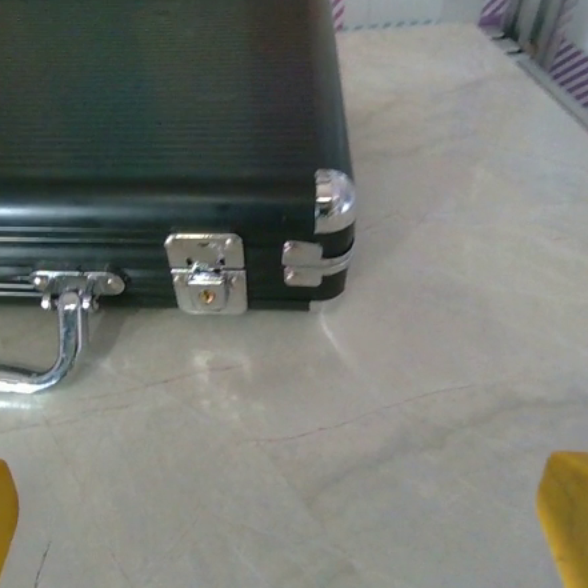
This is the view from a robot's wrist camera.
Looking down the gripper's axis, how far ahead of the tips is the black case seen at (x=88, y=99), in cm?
The forward distance from the fingertips along the approach axis to the black case seen at (x=88, y=99) is 16.2 centimeters.
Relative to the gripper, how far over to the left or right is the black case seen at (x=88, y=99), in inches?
For the fingers to line up with the black case seen at (x=88, y=99), the hand should shift 3.0 inches to the left.
